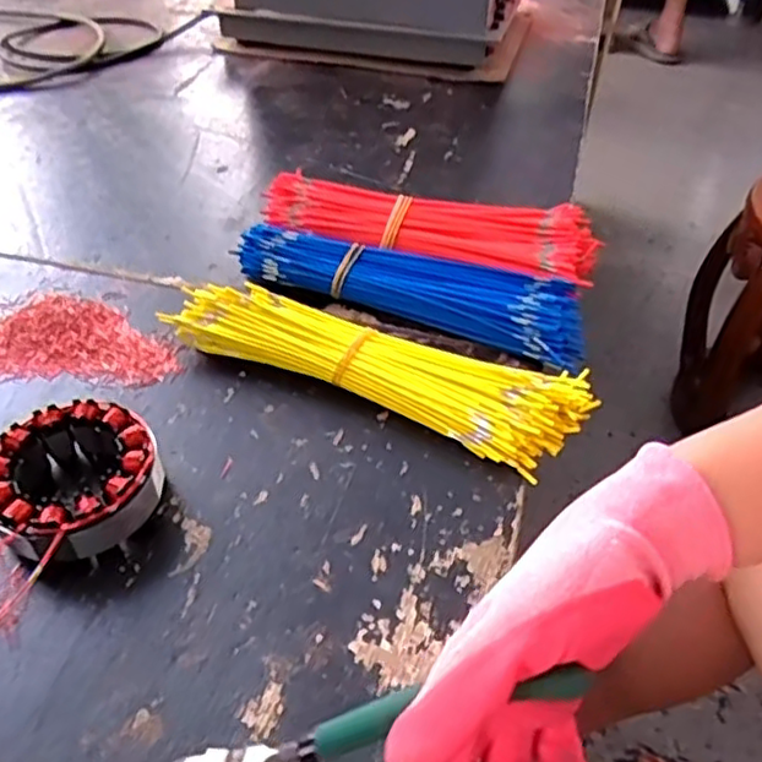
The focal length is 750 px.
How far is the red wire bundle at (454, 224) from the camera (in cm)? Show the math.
Edges: (269, 186), (598, 250)
Physical size ~ 26.1 cm
Size in the image = sqrt((598 - 269)**2 + (250 - 186)**2) = 335 px
Depth = focal length * physical size / size in the image = 750 * 26.1 / 335 = 58.4 cm
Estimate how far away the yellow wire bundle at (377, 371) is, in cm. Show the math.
Edges: (156, 315), (581, 424)
Physical size ~ 28.0 cm
Size in the image = sqrt((581 - 156)**2 + (424 - 315)**2) = 439 px
Depth = focal length * physical size / size in the image = 750 * 28.0 / 439 = 47.8 cm
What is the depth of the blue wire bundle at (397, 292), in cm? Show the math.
Edges: (241, 236), (584, 338)
Physical size ~ 25.6 cm
Size in the image = sqrt((584 - 241)**2 + (338 - 236)**2) = 358 px
Depth = focal length * physical size / size in the image = 750 * 25.6 / 358 = 53.6 cm
